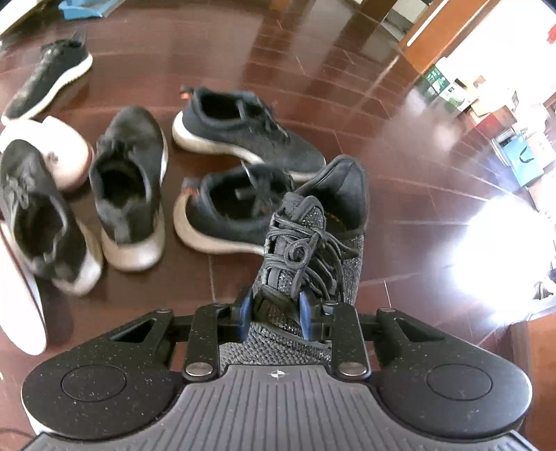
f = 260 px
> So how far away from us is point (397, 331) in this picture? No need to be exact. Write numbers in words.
Eight centimetres.
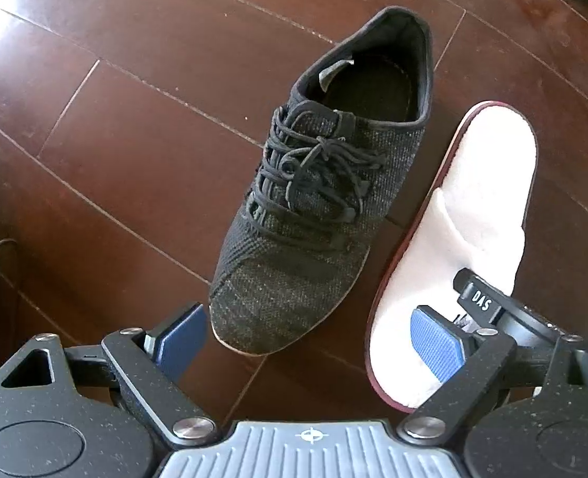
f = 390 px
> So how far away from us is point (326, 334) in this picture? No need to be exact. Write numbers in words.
Thirty-two centimetres.
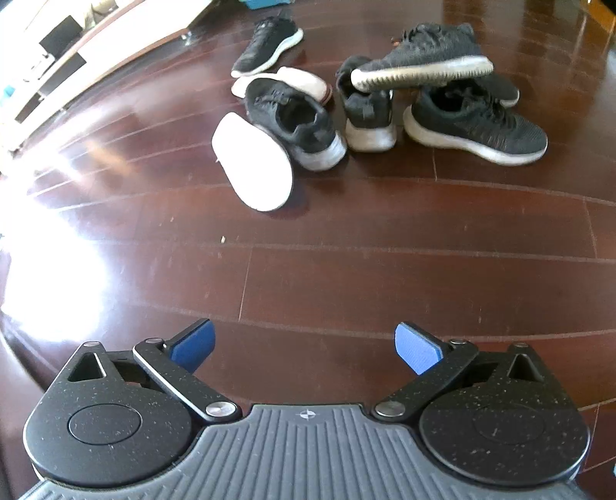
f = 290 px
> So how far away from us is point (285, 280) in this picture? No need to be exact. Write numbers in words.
Forty-three centimetres.
